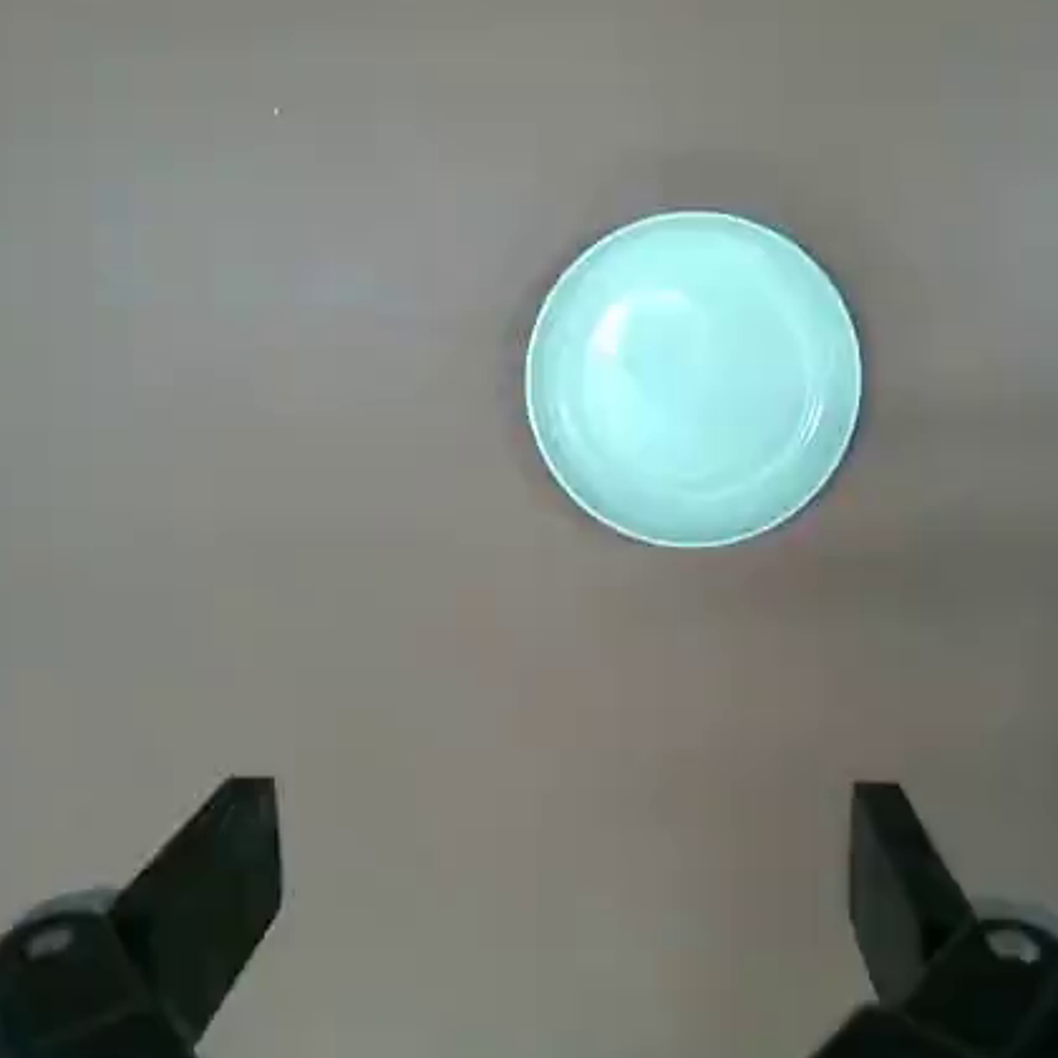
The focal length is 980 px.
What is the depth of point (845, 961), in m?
0.661
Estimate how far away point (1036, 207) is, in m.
0.587
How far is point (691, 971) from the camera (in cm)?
66.4
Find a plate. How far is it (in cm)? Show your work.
Position in the image: (691, 379)
Edge pixels: (525, 380), (862, 380)
Apparent size = 862 - 525 = 337 px
Physical size ≈ 20.2 cm
Depth = focal length * physical size / apparent size = 980 * 20.2 / 337 = 58.7 cm
